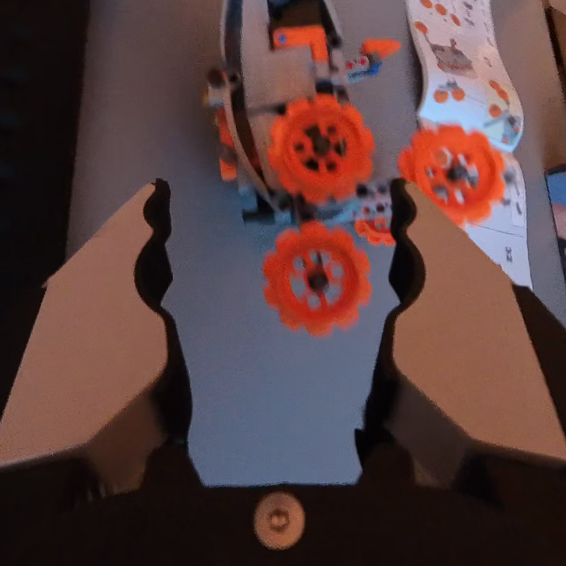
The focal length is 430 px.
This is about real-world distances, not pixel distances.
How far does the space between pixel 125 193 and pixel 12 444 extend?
0.527ft

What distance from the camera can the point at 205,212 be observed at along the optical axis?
22.8 centimetres

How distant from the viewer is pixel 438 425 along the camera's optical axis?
6.9 centimetres

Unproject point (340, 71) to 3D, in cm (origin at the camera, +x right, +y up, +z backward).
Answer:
(2.7, 9.8, -18.4)

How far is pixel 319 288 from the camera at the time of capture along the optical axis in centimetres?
15.8

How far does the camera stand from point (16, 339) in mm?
81

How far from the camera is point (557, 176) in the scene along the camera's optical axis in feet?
1.329

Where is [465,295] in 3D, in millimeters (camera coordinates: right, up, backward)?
(37, -1, -88)

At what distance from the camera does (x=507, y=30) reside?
42.5cm

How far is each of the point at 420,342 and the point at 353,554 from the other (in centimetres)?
3.7

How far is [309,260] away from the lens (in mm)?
157

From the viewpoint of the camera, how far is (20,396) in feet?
0.237

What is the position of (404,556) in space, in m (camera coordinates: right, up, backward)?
(0.013, -0.029, -0.052)

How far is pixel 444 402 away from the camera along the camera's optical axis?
0.231 feet
